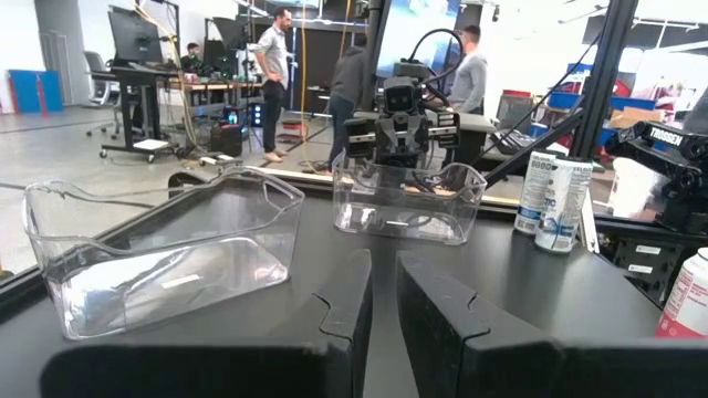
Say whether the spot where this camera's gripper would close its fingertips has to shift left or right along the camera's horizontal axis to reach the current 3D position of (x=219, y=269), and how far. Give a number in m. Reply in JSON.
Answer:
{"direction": "left", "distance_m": 0.158}

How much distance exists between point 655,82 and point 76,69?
23.731 ft

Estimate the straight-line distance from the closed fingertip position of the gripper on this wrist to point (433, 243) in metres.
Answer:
0.486

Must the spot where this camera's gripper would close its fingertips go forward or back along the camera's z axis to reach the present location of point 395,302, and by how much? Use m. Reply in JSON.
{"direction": "forward", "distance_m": 0.302}

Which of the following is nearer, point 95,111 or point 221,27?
point 221,27

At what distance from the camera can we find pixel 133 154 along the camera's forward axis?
13.610 feet

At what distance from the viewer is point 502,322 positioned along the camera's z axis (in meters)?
0.062

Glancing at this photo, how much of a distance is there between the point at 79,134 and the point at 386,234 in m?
5.567

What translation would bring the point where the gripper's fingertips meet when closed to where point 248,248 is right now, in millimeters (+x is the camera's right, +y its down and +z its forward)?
(-132, 32, 294)

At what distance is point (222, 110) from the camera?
15.043 ft

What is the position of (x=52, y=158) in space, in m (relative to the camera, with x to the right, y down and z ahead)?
(-3.197, -0.464, 3.727)

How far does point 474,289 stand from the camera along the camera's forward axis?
1.495 ft

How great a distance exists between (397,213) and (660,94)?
5.081 metres

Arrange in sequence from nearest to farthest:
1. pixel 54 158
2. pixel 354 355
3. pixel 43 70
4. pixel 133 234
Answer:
1. pixel 354 355
2. pixel 133 234
3. pixel 54 158
4. pixel 43 70

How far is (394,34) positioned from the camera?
1.103 metres

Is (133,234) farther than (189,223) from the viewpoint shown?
No

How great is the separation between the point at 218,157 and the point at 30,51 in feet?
9.469

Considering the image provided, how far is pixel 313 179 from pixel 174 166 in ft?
11.888

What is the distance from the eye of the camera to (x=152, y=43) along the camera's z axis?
3600mm

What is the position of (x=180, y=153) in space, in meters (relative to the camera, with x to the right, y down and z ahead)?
(-2.067, -0.584, 4.195)

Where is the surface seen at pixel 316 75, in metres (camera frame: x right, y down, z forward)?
(-0.523, -1.665, 4.692)

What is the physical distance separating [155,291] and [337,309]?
1.168ft

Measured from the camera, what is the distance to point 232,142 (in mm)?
4302

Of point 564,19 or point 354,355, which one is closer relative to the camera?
point 354,355

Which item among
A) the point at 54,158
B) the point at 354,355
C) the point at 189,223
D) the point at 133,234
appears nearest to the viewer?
the point at 354,355

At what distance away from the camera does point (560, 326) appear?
0.396m

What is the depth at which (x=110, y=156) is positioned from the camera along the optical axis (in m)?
4.016
